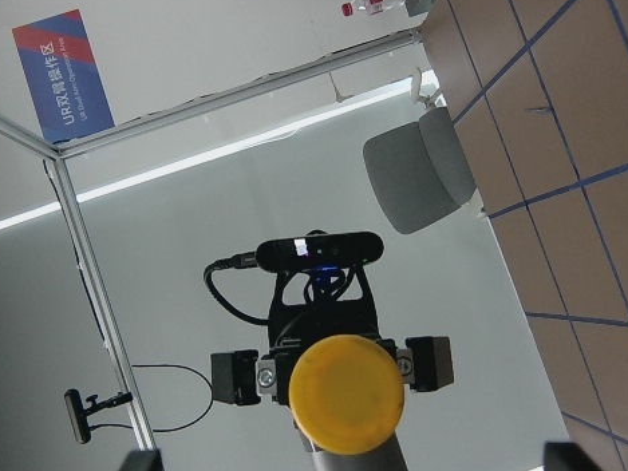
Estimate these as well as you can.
What is the distance between the camera and pixel (176,50)?
9 ft.
Give an estimate of the distance between pixel (28,71) and pixel (154,47).
2 ft.
How far from pixel (115,39) is pixel (567,123)?
7 ft.
From this vantage point, how far off is pixel (28,71)?
9 ft.
Would pixel (567,123) be farther from the viewpoint than pixel (115,39)? Answer yes or no.
No.
please estimate depth for pixel (600,451)
4 ft.
